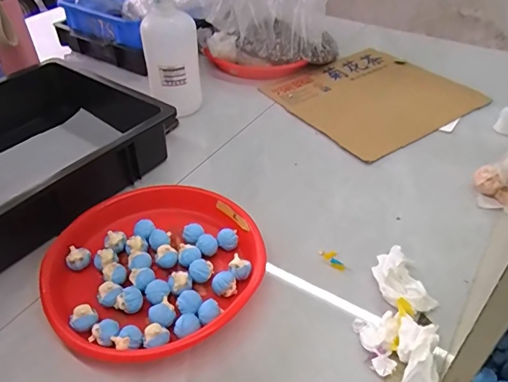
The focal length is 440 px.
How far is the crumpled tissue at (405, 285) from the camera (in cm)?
51.5
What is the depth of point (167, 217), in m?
0.520
